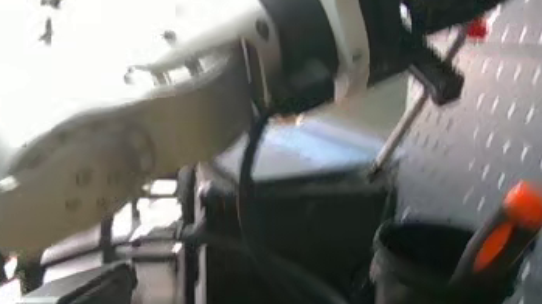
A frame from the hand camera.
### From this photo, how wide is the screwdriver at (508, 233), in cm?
2.4 centimeters

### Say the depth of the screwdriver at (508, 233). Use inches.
Maybe 11.9 inches.

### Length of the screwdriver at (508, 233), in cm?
I'd put the screwdriver at (508, 233) at 5.6 centimeters.

